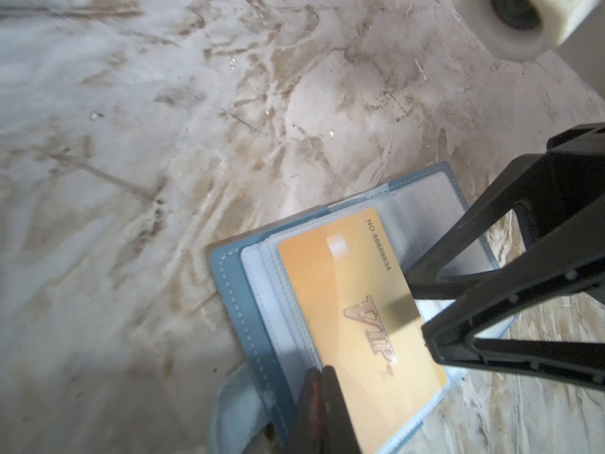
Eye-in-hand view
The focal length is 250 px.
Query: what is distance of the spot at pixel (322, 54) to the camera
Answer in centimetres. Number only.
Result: 15.8
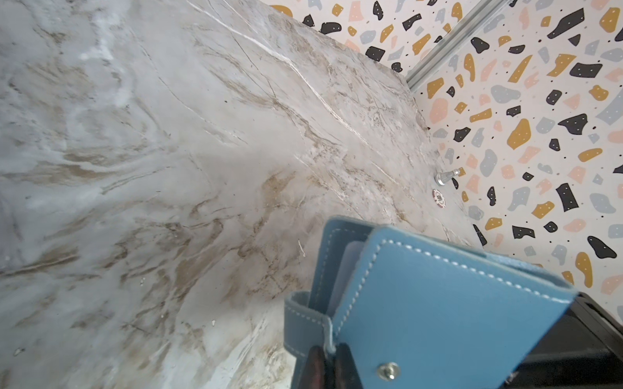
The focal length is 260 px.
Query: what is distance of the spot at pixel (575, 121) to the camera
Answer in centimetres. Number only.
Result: 49.6
